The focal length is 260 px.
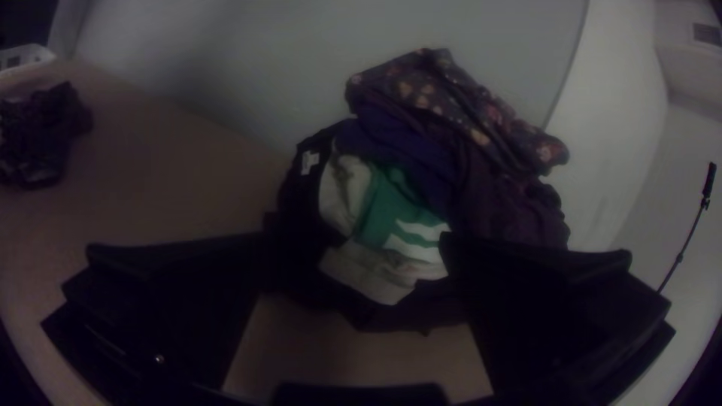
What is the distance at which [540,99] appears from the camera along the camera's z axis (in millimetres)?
634

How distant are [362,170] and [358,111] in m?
0.055

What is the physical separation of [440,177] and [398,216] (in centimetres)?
5.0

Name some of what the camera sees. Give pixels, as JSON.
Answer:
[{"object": "garment", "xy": [41, 136]}]

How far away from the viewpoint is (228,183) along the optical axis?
35.5 centimetres

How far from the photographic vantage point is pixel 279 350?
17.0cm

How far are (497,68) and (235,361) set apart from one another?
2.581ft

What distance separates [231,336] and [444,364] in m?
0.261

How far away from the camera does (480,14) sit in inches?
21.30

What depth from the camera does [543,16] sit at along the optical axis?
529 millimetres

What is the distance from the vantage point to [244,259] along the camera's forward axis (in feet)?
0.245

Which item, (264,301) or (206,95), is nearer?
(264,301)

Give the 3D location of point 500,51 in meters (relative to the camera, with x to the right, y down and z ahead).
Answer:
(0.382, -0.334, 0.581)

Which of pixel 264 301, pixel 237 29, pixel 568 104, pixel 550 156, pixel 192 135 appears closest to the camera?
pixel 550 156

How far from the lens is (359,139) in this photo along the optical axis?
0.757 ft

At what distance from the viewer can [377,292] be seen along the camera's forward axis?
7.77 inches

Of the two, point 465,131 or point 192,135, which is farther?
point 192,135

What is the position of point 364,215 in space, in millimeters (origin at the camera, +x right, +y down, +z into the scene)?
(2, 36, 214)
